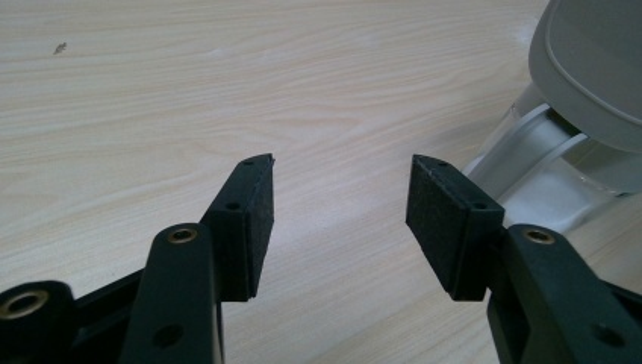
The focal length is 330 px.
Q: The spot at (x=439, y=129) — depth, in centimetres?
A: Estimated at 26.9 cm.
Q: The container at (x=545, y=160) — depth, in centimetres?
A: Estimated at 14.4 cm.
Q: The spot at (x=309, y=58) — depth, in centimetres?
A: Estimated at 29.8 cm.
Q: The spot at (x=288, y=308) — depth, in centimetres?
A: Estimated at 16.4 cm.
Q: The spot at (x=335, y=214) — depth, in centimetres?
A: Estimated at 20.2 cm.
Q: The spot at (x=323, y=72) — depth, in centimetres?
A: Estimated at 28.9 cm.
